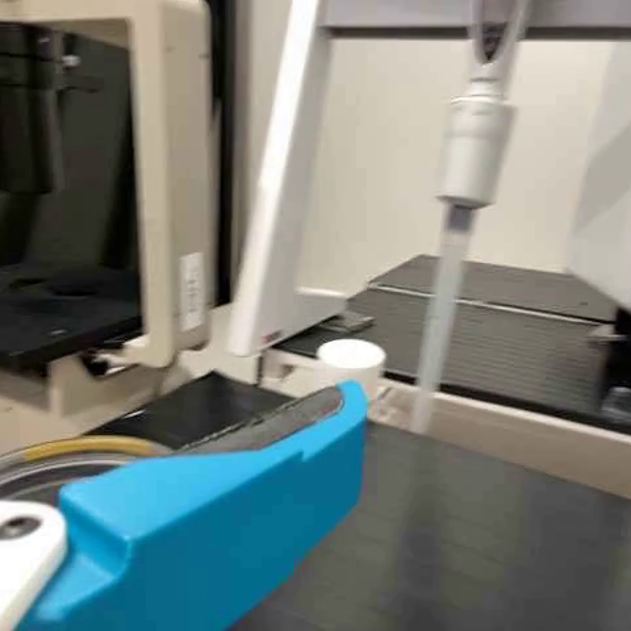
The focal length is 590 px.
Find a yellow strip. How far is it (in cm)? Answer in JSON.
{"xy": [129, 446], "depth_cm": 27.0}
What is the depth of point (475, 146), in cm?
33.9
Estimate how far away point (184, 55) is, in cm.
38.3
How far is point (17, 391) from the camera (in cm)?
48.2
